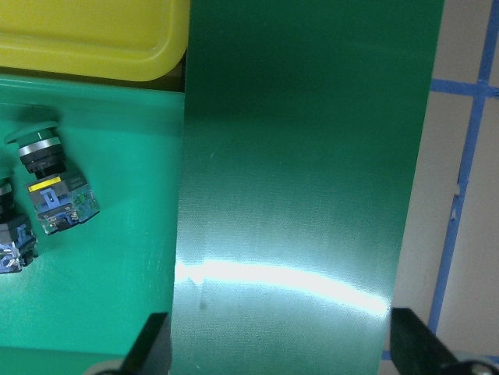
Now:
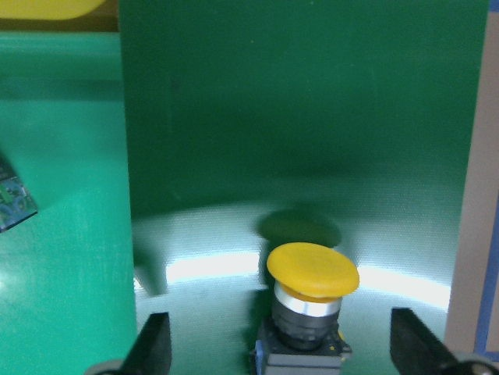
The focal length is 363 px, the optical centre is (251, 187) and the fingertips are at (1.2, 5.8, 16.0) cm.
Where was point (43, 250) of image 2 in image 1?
[99, 240]
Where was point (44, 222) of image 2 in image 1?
[103, 219]
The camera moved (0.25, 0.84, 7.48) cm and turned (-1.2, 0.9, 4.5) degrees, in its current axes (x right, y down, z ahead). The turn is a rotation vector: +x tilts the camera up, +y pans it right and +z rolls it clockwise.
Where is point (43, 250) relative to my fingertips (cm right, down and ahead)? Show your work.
In image 1: (99, 240)
Lens distortion: small
With the camera's turn undone = (99, 240) rotated by (1.2, -0.9, -4.5) degrees = (97, 245)
Disparity in x = 97 - 43 = 54 px
Pixels from centre = 97 - 251 = -154 px
Depth = (focal length * move right - pixels from centre * move ahead) / disparity = (363 * 0.25 - (-154) * 7.48) / 54 = (90.75 - (-1151.92)) / 54 = 1242.67 / 54 = 23.0 cm
Right of the camera = (x - centre x) * depth / focal length = (43 - 251) * 23.0 / 363 = -13.2 cm
Down from the camera = (y - centre y) * depth / focal length = (250 - 187) * 23.0 / 363 = 4.0 cm
From the fingertips = (right, down, depth) - fingertips = (-13.2, 4.0, 23.0) - (1.2, 5.8, 16.0) = (-14.4, -1.8, 7.0) cm
Between the fingers? no
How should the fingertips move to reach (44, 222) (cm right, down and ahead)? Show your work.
In image 1: (103, 219)
Lens distortion: small
With the camera's turn undone = (103, 219) rotated by (1.2, -0.9, -4.5) degrees = (99, 223)
Disparity in x = 99 - 44 = 55 px
Pixels from centre = 99 - 251 = -152 px
Depth = (focal length * move right - pixels from centre * move ahead) / disparity = (363 * 0.25 - (-152) * 7.48) / 55 = (90.75 - (-1136.96)) / 55 = 1227.71 / 55 = 22.3 cm
Right of the camera = (x - centre x) * depth / focal length = (44 - 251) * 22.3 / 363 = -12.7 cm
Down from the camera = (y - centre y) * depth / focal length = (222 - 187) * 22.3 / 363 = 2.2 cm
From the fingertips = (right, down, depth) - fingertips = (-12.7, 2.2, 22.3) - (1.2, 5.8, 16.0) = (-13.9, -3.6, 6.3) cm
Between the fingers? no
